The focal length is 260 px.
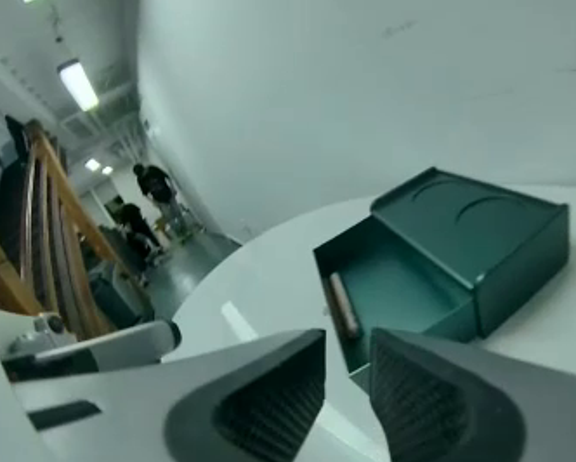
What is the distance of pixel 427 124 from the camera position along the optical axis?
415 mm

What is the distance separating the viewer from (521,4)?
0.579 feet

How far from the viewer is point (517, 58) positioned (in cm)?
22.5

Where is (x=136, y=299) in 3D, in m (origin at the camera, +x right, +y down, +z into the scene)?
(-1.550, 0.702, 2.583)

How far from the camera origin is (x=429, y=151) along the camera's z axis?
0.451 meters

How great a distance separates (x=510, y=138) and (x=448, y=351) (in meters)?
0.417

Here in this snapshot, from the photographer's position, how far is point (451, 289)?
26.9 centimetres

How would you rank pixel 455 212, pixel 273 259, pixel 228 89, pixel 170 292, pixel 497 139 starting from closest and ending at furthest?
pixel 455 212 < pixel 497 139 < pixel 273 259 < pixel 228 89 < pixel 170 292

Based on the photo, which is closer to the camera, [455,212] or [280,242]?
[455,212]

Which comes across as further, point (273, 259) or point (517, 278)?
point (273, 259)

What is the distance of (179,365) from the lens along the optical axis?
0.076m

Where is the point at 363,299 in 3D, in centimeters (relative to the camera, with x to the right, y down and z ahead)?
(10.1, 9.6, 34.7)

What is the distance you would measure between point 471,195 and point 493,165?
15.3cm

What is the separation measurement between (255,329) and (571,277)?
0.438 meters

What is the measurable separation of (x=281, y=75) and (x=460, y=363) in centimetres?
77.4

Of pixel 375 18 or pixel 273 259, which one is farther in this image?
pixel 273 259

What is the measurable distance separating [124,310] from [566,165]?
2.920 m

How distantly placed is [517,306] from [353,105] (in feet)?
1.662

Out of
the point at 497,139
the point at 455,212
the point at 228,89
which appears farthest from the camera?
the point at 228,89

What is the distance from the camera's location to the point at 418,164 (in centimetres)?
49.1

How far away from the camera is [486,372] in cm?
5.6

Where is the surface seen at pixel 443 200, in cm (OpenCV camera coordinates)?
(20.8, -3.9, 31.0)

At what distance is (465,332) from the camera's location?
20.1cm
